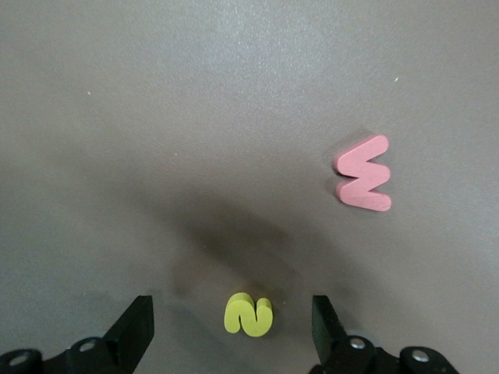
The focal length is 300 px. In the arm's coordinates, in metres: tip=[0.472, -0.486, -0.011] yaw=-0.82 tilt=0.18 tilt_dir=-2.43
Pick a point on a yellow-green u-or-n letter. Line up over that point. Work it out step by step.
Yellow-green u-or-n letter: pixel (255, 321)
Spot straight below the gripper: (232, 304)
Gap right in the picture ≈ 0.013 m
Gap up in the picture ≈ -0.002 m
Picture right, in the arm's axes = (cos(yaw), sin(yaw)) = (cos(-0.82), sin(-0.82)) = (0.682, -0.731)
Picture up, in the arm's axes = (-sin(yaw), cos(yaw)) = (0.731, 0.682)
Move = gap right × picture right + gap up × picture up = 0.013 × (0.682, -0.731) + (-0.002) × (0.731, 0.682) = (0.007, -0.011) m
Target = tip + move = (0.472, -0.486) + (0.007, -0.011) = (0.479, -0.497) m
Distance to move = √(0.007² + (-0.011)²) = 0.013 m
Lined up to begin with (within 0.02 m)? 0.013 < 0.02, so yes
